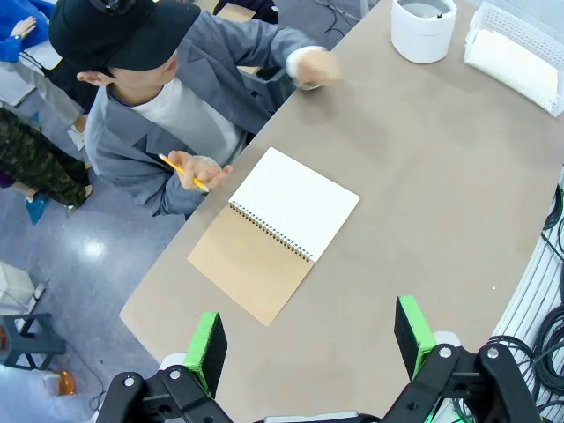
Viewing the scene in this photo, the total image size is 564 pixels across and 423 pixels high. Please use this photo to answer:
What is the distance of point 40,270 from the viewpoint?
69.98 inches

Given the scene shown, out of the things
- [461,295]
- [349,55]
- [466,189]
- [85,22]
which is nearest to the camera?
[85,22]

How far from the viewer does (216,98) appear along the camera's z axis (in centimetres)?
60.4

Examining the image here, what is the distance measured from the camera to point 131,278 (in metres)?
1.595

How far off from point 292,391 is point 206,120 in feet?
1.774

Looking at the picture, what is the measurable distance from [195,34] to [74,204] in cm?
169.8

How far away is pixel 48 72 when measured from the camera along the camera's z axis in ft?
3.851

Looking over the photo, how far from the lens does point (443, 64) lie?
2.002 ft

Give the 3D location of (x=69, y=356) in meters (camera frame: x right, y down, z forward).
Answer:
(-1.338, 0.884, 1.554)

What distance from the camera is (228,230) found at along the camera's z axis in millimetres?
602

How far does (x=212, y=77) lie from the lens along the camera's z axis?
578 millimetres

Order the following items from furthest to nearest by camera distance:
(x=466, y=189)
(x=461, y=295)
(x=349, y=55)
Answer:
(x=349, y=55), (x=466, y=189), (x=461, y=295)

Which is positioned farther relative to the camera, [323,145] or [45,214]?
[45,214]

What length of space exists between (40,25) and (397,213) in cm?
165.3

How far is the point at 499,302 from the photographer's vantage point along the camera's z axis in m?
0.456

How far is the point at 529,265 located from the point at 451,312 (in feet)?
0.991

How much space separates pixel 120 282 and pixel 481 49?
1888 millimetres

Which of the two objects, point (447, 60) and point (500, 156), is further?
point (447, 60)

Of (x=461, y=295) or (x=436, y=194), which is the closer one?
(x=461, y=295)

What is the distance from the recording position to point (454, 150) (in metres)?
0.551

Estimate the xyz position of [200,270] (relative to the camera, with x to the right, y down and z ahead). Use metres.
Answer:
(-0.156, 0.105, 0.592)

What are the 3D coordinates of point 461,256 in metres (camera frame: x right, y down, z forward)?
(0.315, 0.072, 0.496)

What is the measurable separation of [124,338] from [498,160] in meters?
1.793
